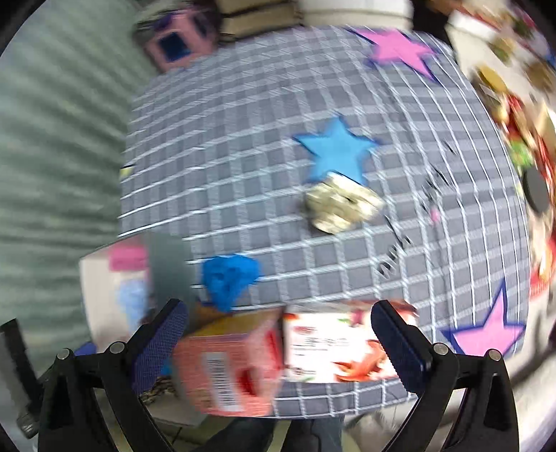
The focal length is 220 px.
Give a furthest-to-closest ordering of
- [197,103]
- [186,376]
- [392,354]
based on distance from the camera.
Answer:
[197,103] > [186,376] > [392,354]

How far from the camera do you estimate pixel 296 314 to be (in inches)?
9.44

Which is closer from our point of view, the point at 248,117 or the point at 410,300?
the point at 410,300

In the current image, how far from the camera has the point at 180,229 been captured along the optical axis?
1.168 ft

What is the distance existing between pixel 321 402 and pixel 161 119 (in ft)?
2.062

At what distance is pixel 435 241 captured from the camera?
260 millimetres

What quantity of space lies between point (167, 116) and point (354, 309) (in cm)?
51.0

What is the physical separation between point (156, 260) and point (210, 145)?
8.70 inches

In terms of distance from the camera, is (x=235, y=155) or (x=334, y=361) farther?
(x=235, y=155)

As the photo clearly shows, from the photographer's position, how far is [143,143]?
416mm

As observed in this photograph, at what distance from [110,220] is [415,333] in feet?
3.365

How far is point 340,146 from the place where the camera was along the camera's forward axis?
313mm

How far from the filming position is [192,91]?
401 millimetres

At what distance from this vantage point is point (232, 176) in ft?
1.138

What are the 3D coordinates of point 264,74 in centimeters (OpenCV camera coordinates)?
(-2.7, -30.1, 36.5)

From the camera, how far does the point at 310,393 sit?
0.856 feet

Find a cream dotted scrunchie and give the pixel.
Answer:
(340, 203)

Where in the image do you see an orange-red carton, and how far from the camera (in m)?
(227,368), 0.157 m

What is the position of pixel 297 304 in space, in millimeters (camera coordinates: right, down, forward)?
(28, 109, 296)

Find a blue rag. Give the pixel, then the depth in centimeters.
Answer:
[229, 279], 30.8 centimeters
